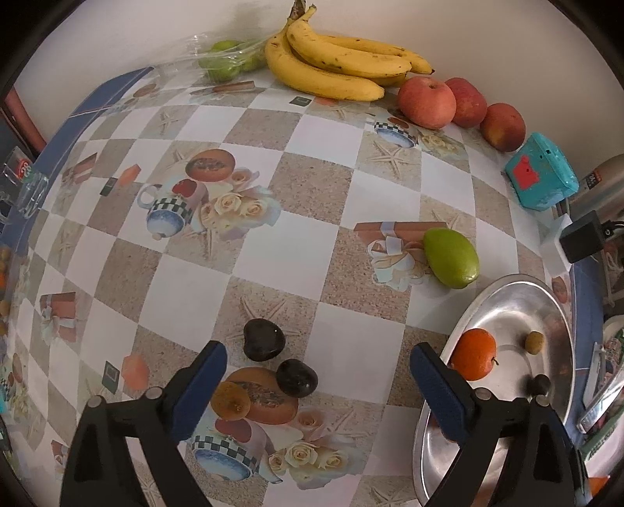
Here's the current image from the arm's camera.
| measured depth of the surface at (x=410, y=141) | 8.6 inches |
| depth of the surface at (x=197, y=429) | 5.1 inches |
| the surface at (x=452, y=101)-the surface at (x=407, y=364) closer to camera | the surface at (x=407, y=364) |
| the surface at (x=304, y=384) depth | 5.1 inches |
